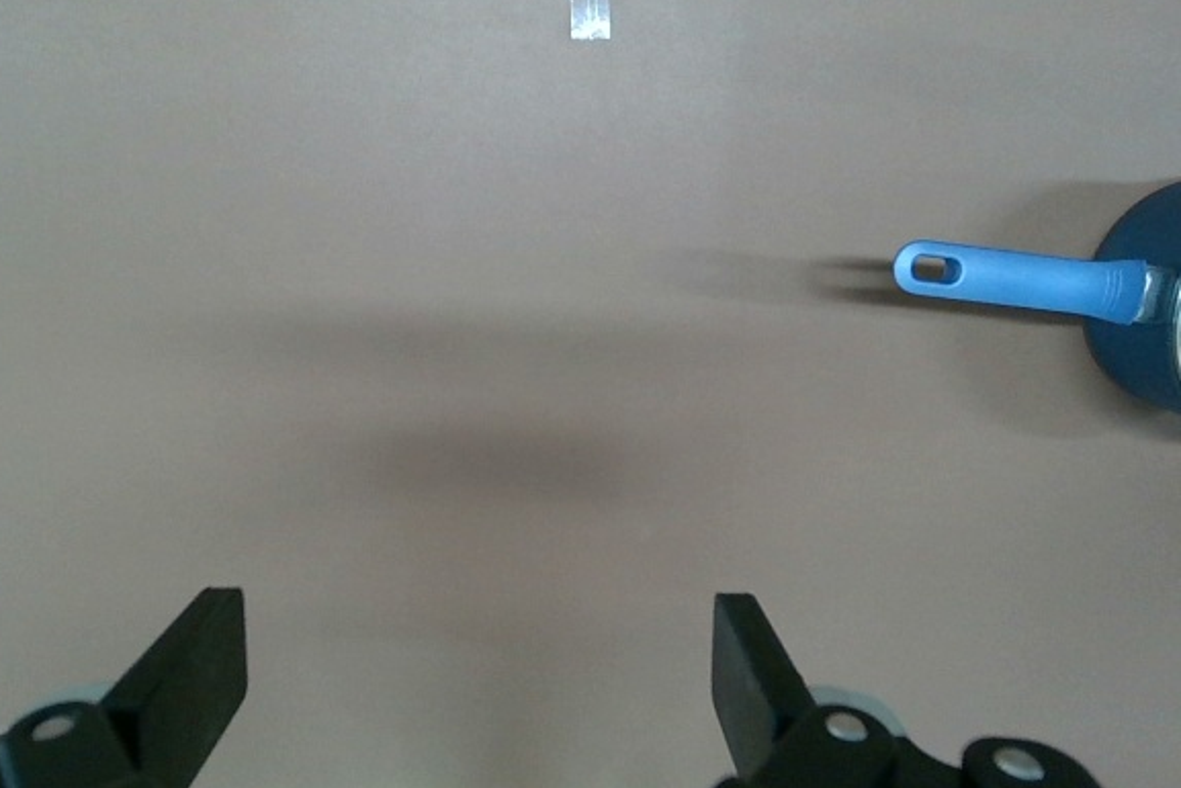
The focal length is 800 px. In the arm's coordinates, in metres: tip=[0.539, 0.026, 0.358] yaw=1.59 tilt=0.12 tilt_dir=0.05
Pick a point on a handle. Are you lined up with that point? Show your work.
Handle: at (1020, 279)
Going straight down, the gripper lands at: (514, 288)
Gap right in the picture: about 0.289 m
Gap up in the picture: about 0.013 m
Picture right, in the arm's axes = (cos(yaw), sin(yaw)) = (cos(1.59), sin(1.59)) = (-0.019, 1.000)
Picture up, in the arm's axes = (-sin(yaw), cos(yaw)) = (-1.000, -0.019)
Move = gap right * picture right + gap up * picture up = 0.289 * (-0.019, 1.000) + 0.013 * (-1.000, -0.019) = (-0.018, 0.289) m
Goal = tip + move = (0.539, 0.026) + (-0.018, 0.289) = (0.521, 0.315) m
Distance to move = sqrt((-0.018)^2 + 0.289^2) = 0.290 m
Lined up (within 0.02 m)? 0.290 >= 0.02, so no
